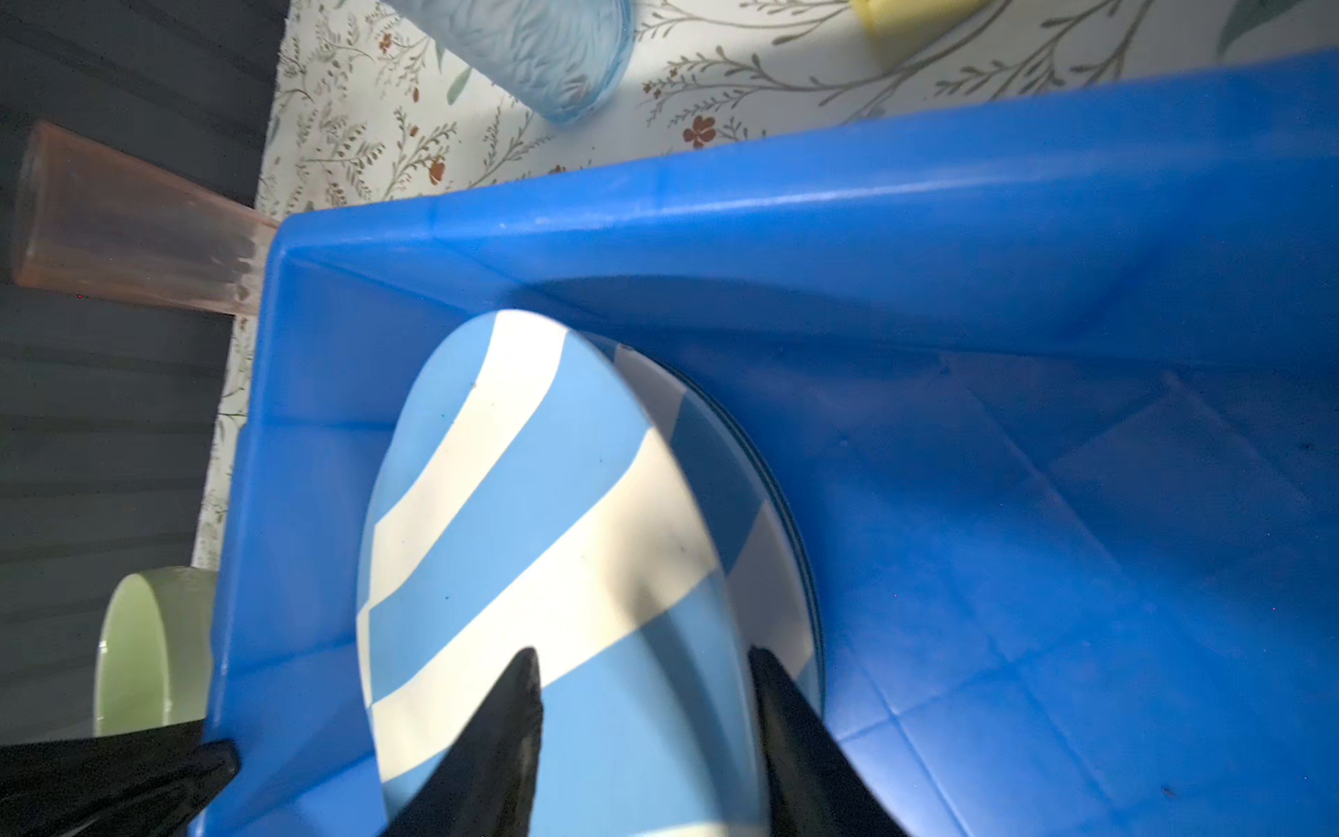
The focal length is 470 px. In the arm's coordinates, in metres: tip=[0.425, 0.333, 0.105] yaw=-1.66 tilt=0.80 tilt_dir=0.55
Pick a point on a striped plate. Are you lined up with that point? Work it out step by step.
Striped plate: pixel (537, 536)
Where the gripper would land, going straight down: (660, 662)
Gap right in the picture ≈ -0.051 m
Gap up in the picture ≈ 0.021 m
Picture right, in the arm's axes = (cos(yaw), sin(yaw)) = (cos(-1.66), sin(-1.66)) = (-0.089, -0.996)
Picture up, in the arm's axes = (-sin(yaw), cos(yaw)) = (0.996, -0.089)
Move = gap right × picture right + gap up × picture up = -0.051 × (-0.089, -0.996) + 0.021 × (0.996, -0.089) = (0.025, 0.049) m
Goal = tip + move = (0.425, 0.333) + (0.025, 0.049) = (0.450, 0.382) m
Length of the move = √(0.025² + 0.049²) = 0.055 m
Lined up (within 0.02 m)? 0.055 ≥ 0.02, so no
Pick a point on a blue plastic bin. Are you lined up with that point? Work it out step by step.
Blue plastic bin: pixel (1090, 393)
Where the gripper would land, going straight down: (660, 662)
Gap right in the picture ≈ 0.090 m
Gap up in the picture ≈ 0.056 m
Picture right, in the arm's axes = (cos(yaw), sin(yaw)) = (cos(-1.66), sin(-1.66)) = (-0.089, -0.996)
Picture up, in the arm's axes = (-sin(yaw), cos(yaw)) = (0.996, -0.089)
Move = gap right × picture right + gap up × picture up = 0.090 × (-0.089, -0.996) + 0.056 × (0.996, -0.089) = (0.048, -0.095) m
Goal = tip + move = (0.425, 0.333) + (0.048, -0.095) = (0.473, 0.238) m
Length of the move = √(0.048² + (-0.095)²) = 0.106 m
Lined up (within 0.02 m)? 0.106 ≥ 0.02, so no
